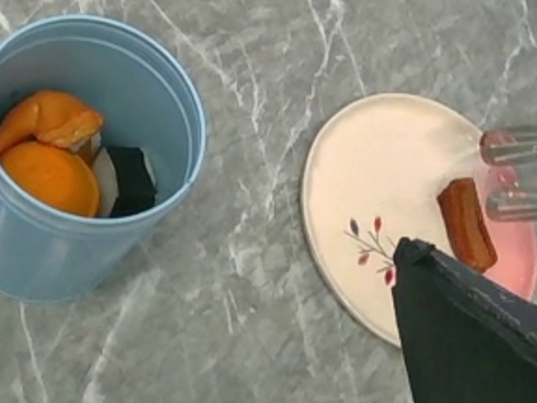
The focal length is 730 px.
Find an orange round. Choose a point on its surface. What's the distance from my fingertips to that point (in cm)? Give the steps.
Where the fingertips would meet: pixel (182, 252), depth: about 14.9 cm
Orange round: pixel (47, 170), depth: about 36.5 cm
Ahead = object depth - fingertip depth = 36.5 - 14.9 = 21.6 cm
Right of the fingertips: about -7.6 cm
Down from the fingertips: about -1.5 cm
Straight-line distance = sqrt(ahead^2 + right^2 + down^2) = sqrt(21.6^2 + (-7.6)^2 + (-1.5)^2) = 22.9 cm
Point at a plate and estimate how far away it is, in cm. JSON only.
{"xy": [383, 159], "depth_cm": 56.9}
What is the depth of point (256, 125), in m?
0.55
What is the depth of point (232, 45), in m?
0.57
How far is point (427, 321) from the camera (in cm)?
12.6
